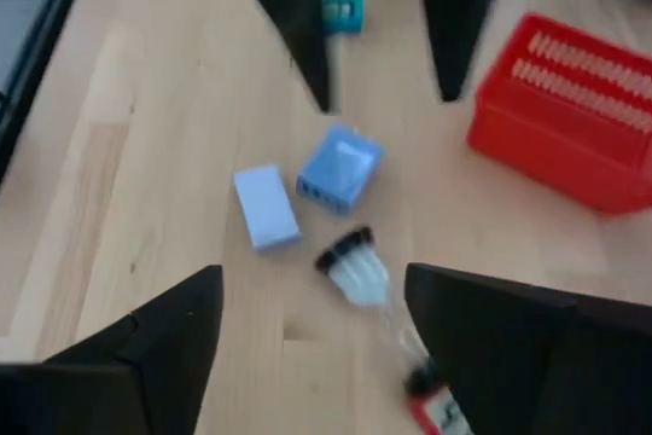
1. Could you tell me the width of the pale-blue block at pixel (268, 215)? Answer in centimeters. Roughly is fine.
3 cm wide.
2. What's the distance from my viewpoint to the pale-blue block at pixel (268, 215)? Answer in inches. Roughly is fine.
11 in or so.
